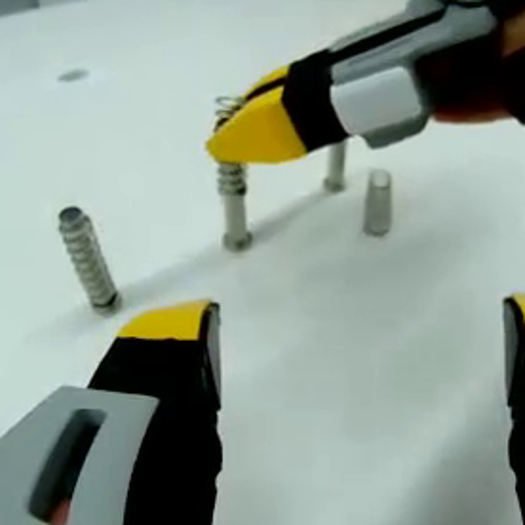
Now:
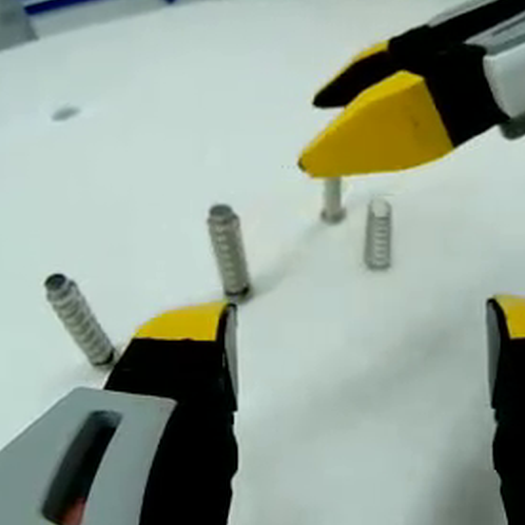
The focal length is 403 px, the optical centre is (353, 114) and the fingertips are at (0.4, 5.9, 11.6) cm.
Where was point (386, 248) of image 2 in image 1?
[386, 216]
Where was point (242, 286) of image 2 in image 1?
[244, 237]
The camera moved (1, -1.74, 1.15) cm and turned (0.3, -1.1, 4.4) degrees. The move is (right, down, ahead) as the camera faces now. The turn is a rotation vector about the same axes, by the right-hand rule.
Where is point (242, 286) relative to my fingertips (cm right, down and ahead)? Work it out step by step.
In image 1: (244, 237)
Lens distortion: too large to triangulate
Depth by eye ≈ 19.4 cm
Right of the camera ≈ -5.9 cm
Down from the camera ≈ 9.1 cm
From the fingertips = (right, down, depth) - fingertips = (-5.9, 9.1, 19.4) - (0.4, 5.9, 11.6) = (-6.3, 3.2, 7.8) cm
Between the fingers? no
